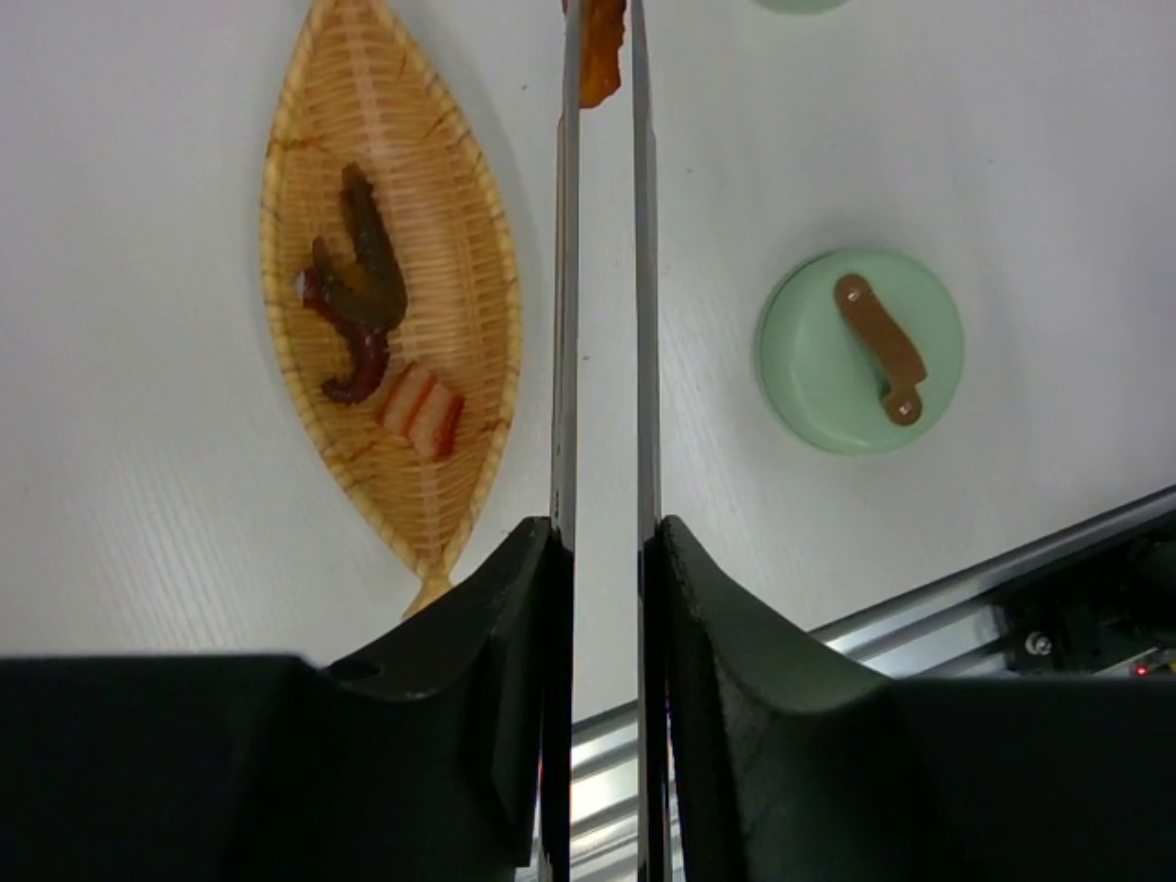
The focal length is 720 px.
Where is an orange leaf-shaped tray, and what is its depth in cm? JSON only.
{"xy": [364, 100], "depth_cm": 31.2}
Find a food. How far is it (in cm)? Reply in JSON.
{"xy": [423, 412], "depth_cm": 32.7}
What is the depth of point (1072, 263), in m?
0.402
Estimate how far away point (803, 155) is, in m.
0.369
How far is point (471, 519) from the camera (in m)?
0.312
